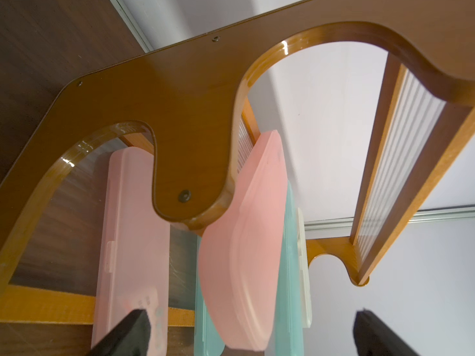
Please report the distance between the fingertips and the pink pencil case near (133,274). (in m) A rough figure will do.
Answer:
about 0.17 m
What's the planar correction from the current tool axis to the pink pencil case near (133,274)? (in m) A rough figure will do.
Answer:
0.12 m left / 0.07 m down
